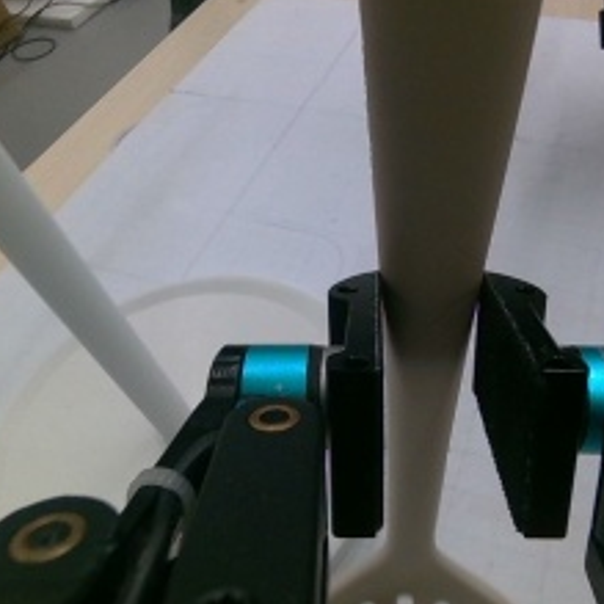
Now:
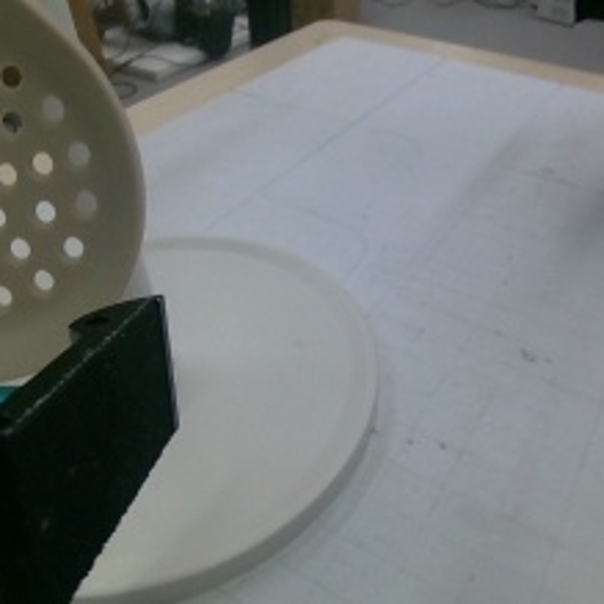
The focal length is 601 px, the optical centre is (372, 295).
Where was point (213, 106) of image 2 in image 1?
[159, 114]
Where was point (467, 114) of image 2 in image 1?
hidden
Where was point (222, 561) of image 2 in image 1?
hidden
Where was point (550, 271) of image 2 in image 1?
[516, 247]
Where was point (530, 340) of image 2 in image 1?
hidden
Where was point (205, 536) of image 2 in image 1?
hidden
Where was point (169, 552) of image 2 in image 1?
hidden
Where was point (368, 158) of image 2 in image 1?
[324, 148]
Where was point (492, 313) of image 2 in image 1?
hidden
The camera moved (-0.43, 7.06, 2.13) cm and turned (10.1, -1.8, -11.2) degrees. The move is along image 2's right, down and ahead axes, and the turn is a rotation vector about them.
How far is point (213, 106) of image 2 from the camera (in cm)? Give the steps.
In image 1: (159, 114)
Lens distortion: small
Without the rotation = (159, 114) rotated by (-10.1, 1.8, 11.2) degrees = (215, 192)
Disparity in y = 192 − 106 = 86 px
Pixels from centre = 192 − 295 = -103 px
Depth = (focal length × move down − pixels from centre × move ahead) / disparity = (601 × 7.06 − (-103) × 2.13) / 86 = (4243.06 − (-219.39)) / 86 = 4462.45 / 86 = 51.9 cm
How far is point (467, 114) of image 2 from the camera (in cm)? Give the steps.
In image 1: hidden, so can't triangulate
Depth by eye ≈ 53.2 cm
